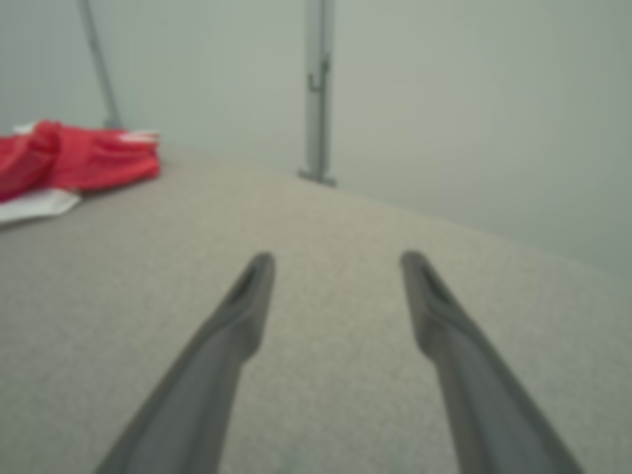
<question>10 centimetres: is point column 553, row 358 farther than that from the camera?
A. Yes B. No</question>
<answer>A</answer>
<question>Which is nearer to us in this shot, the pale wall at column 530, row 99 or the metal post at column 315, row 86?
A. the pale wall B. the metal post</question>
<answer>A</answer>
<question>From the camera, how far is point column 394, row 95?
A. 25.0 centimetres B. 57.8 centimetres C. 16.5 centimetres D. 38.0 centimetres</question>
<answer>B</answer>
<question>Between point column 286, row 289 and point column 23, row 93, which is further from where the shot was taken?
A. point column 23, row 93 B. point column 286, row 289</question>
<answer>A</answer>
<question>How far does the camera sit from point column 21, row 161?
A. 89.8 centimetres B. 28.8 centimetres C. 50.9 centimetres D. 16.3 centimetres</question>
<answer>B</answer>
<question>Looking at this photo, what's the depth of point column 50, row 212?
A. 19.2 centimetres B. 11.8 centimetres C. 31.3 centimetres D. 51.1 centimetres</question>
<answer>C</answer>
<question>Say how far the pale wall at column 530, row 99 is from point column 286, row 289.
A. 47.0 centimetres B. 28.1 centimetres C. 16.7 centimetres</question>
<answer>A</answer>
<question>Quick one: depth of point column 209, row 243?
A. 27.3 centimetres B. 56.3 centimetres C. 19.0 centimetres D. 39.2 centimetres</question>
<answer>A</answer>
